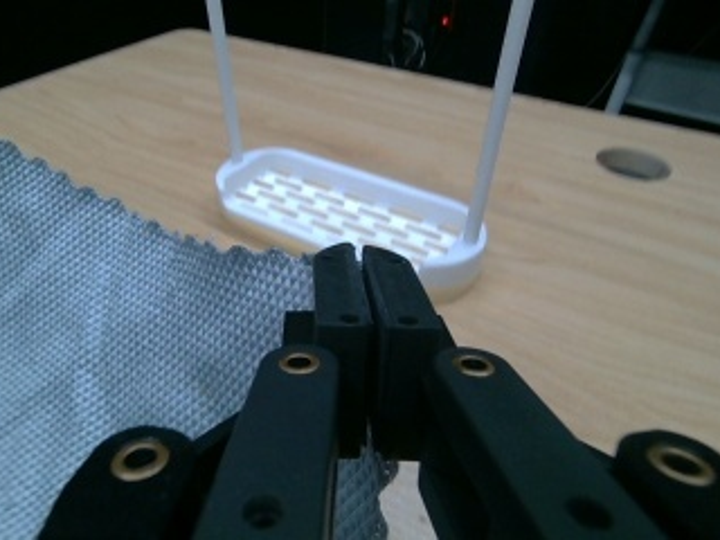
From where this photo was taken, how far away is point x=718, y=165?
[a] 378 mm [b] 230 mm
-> [a]
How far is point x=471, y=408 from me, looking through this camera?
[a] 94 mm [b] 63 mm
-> [b]
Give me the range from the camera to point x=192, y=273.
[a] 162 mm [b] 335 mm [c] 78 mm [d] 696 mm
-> [a]
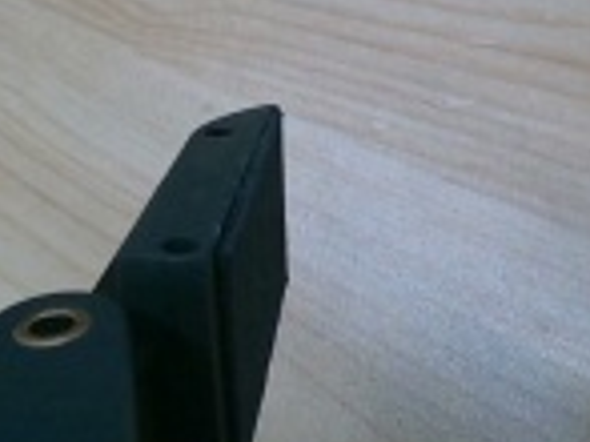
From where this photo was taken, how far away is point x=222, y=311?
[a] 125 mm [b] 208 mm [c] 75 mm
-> [c]
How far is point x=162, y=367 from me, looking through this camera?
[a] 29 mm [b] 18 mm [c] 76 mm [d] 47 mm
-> [c]
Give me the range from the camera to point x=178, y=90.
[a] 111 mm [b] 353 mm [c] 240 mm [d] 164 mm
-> [d]
